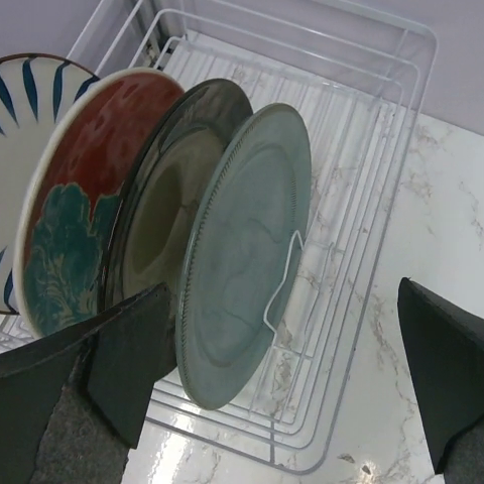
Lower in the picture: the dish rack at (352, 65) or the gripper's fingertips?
the gripper's fingertips
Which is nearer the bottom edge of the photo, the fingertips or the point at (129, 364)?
the point at (129, 364)
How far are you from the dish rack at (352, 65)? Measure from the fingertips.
15.2 in
